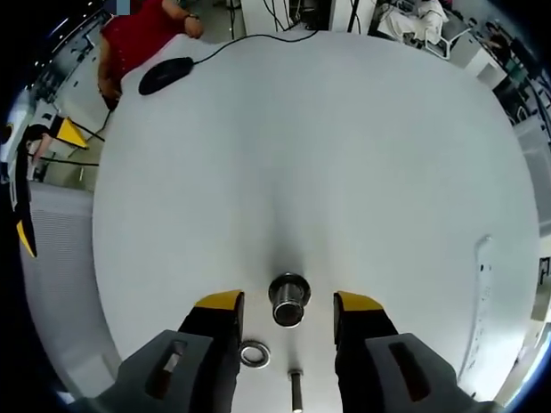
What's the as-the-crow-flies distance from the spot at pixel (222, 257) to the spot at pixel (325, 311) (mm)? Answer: 113 millimeters
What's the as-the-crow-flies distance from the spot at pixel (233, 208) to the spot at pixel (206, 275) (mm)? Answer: 73 millimeters
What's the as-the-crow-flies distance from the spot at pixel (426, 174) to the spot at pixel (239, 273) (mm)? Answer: 242 millimeters
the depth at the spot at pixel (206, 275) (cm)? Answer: 17.0 centimeters
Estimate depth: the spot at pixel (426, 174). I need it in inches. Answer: 6.9 inches
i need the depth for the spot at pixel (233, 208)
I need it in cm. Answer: 18.2 centimeters
